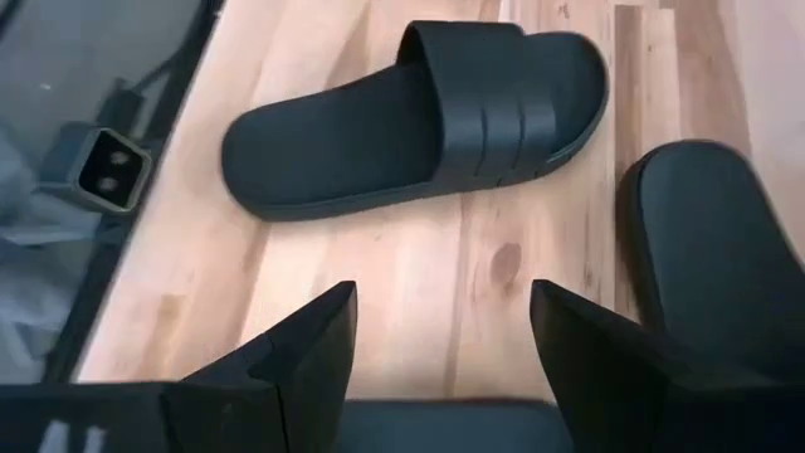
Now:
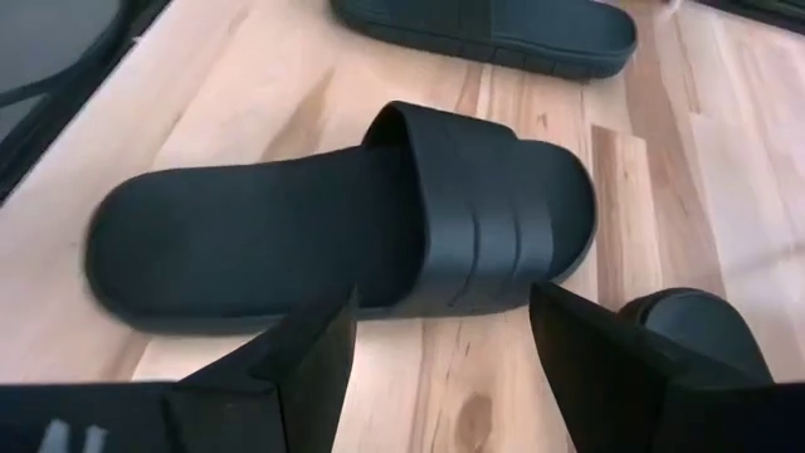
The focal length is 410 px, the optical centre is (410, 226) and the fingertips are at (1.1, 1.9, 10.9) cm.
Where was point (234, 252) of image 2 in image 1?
[315, 157]
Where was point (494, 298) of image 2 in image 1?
[512, 168]
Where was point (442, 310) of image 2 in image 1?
[470, 182]
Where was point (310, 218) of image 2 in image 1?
[364, 125]
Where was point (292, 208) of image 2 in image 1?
[351, 119]
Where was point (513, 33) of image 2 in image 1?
out of view
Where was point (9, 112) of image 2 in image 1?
[155, 86]
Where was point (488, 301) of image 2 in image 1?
[507, 170]
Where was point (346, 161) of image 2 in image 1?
[387, 78]
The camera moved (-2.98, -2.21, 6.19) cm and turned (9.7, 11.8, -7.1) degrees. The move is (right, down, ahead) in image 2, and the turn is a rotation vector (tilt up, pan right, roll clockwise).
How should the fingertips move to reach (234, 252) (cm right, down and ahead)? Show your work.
Match in image 1: (315, 157)
Lens distortion: small
With the camera's turn undone = (315, 157) rotated by (-9.7, -11.8, 7.1) degrees = (228, 208)
Disparity in y = 208 − 252 = -44 px
Pixels from centre = 208 − 226 = -18 px
Depth = (focal length × move down − pixels from centre × move ahead) ÷ disparity = (410 × (-2.21) − (-18) × 6.19) ÷ (-44) = (-906.1 − (-111.42)) ÷ (-44) = -794.68 ÷ (-44) = 18.1 cm
Right of the camera = (x − centre x) × depth ÷ focal length = (234 − 410) × 18.1 ÷ 410 = -7.8 cm
Down from the camera = (y − centre y) × depth ÷ focal length = (252 − 226) × 18.1 ÷ 410 = 1.1 cm
Offset = (right, down, depth) − fingertips = (-7.8, 1.1, 18.1) − (1.1, 1.9, 10.9) = (-8.9, -0.8, 7.2) cm
Between the fingers? no
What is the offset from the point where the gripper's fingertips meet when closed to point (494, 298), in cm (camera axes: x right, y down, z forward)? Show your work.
Match in image 1: (512, 168)
Lens distortion: small
With the camera's turn undone = (512, 168) rotated by (-9.7, -11.8, 7.1) degrees = (427, 246)
Disparity in x = 427 − 494 = -67 px
Pixels from centre = 427 − 410 = 17 px
Depth = (focal length × move right − pixels from centre × move ahead) ÷ disparity = (410 × (-2.98) − 17 × 6.19) ÷ (-67) = (-1221.8 − 105.23) ÷ (-67) = -1327.03 ÷ (-67) = 19.8 cm
Right of the camera = (x − centre x) × depth ÷ focal length = (494 − 410) × 19.8 ÷ 410 = 4.1 cm
Down from the camera = (y − centre y) × depth ÷ focal length = (298 − 226) × 19.8 ÷ 410 = 3.5 cm
Offset = (right, down, depth) − fingertips = (4.1, 3.5, 19.8) − (1.1, 1.9, 10.9) = (3.0, 1.6, 8.9) cm
Between the fingers? no
